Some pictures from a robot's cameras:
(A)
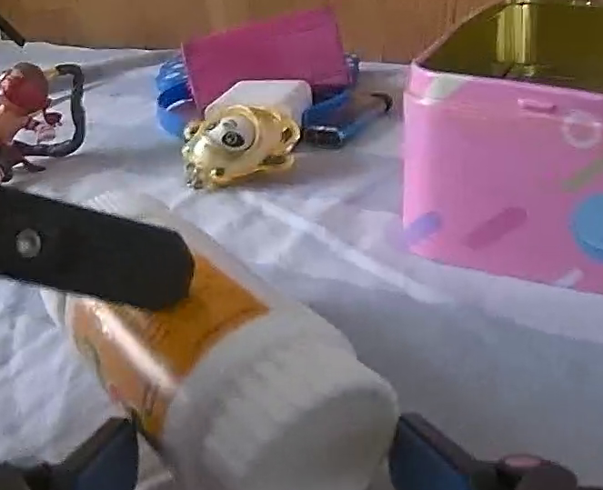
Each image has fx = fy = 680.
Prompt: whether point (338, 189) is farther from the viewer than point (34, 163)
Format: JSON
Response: {"value": false}

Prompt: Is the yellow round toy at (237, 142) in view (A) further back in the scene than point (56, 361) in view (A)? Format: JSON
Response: {"value": true}

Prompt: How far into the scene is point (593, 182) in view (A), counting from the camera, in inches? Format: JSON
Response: {"value_in": 7.7}

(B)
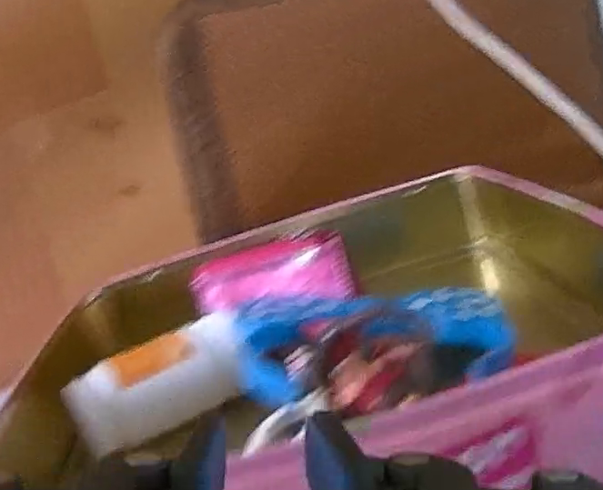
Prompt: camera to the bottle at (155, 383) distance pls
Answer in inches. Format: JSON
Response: {"value_in": 14.0}

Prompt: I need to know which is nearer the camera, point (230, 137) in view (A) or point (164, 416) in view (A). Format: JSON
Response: {"value": "point (164, 416) in view (A)"}

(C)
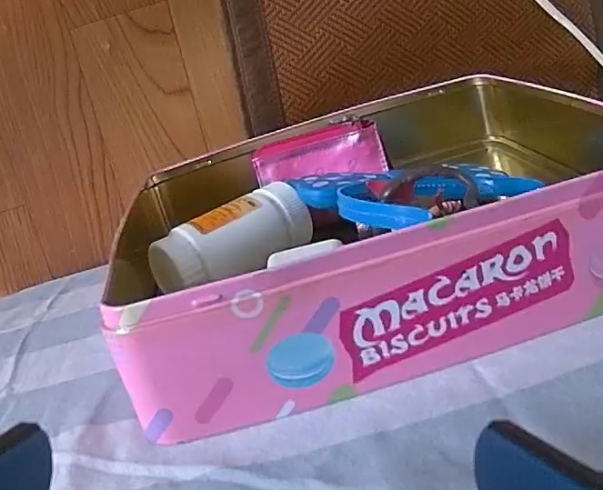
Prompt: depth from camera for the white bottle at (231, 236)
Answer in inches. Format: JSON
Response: {"value_in": 16.5}

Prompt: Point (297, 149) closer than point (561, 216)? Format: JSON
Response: {"value": false}

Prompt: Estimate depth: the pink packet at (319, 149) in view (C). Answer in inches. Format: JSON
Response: {"value_in": 19.2}

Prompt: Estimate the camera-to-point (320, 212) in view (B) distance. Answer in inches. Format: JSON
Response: {"value_in": 19.4}

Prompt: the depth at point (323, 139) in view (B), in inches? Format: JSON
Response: {"value_in": 20.0}

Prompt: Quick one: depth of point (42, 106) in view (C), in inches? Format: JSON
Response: {"value_in": 21.8}

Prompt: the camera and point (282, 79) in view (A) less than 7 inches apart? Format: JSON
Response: {"value": false}

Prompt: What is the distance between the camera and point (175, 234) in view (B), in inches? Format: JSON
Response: {"value_in": 21.1}

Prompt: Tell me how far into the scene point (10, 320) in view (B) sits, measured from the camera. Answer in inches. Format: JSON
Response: {"value_in": 21.1}

